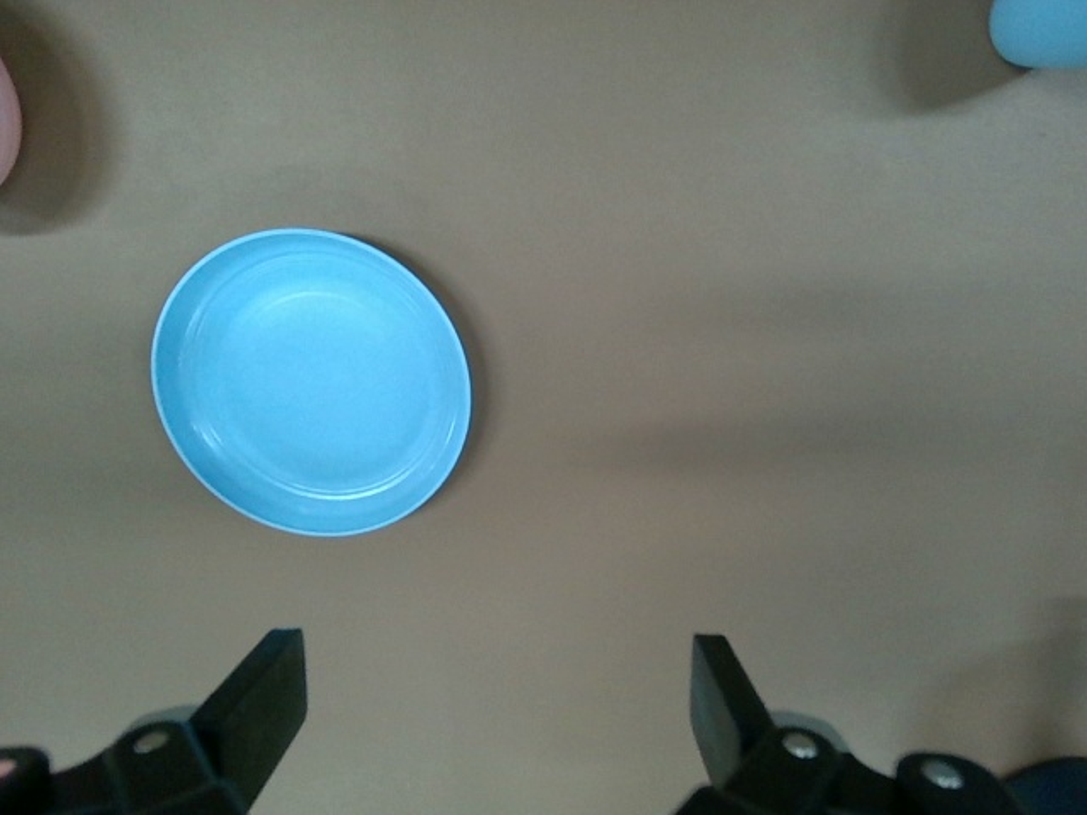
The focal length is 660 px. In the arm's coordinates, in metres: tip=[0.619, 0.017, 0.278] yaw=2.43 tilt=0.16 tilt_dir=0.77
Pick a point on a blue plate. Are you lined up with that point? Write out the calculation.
Blue plate: at (311, 382)
Going straight down, the gripper lands at: (532, 388)
Error right in the picture ≈ -0.141 m
Error up in the picture ≈ 0.007 m
Picture right, in the arm's axes = (cos(yaw), sin(yaw)) = (cos(2.43), sin(2.43)) = (-0.757, 0.653)
Picture up, in the arm's axes = (-sin(yaw), cos(yaw)) = (-0.653, -0.757)
Move = error right × picture right + error up × picture up = -0.141 × (-0.757, 0.653) + 0.007 × (-0.653, -0.757) = (0.102, -0.097) m
New position = tip + move = (0.619, 0.017) + (0.102, -0.097) = (0.721, -0.080) m
Length of the move = √(0.102² + (-0.097)²) = 0.141 m
Lined up (within 0.02 m)? 0.141 ≥ 0.02, so no
